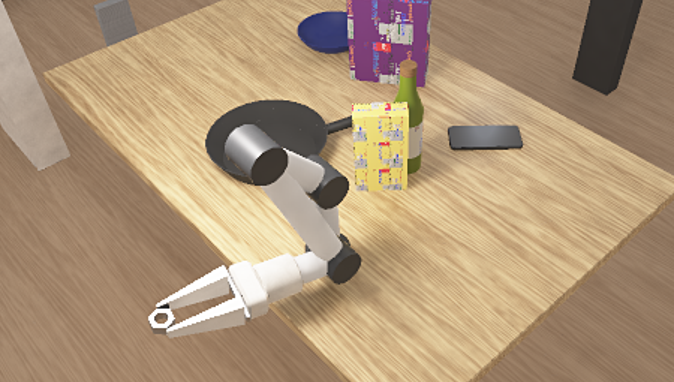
1. camera distance: the box at (388, 32) less than the bowl at (325, 32)?
A. Yes B. No
A. Yes
2. Tell me the distance from the viewpoint to pixel (423, 23).
A. 19 feet B. 5 feet C. 9 feet
B. 5 feet
3. Determine whether pixel (216, 274) is positioned farther from the camera than pixel (297, 149).
A. No B. Yes
A. No
4. Is the phone at (484, 137) nearer to the point the photo was taken from than pixel (520, 81)?
A. Yes B. No
A. Yes
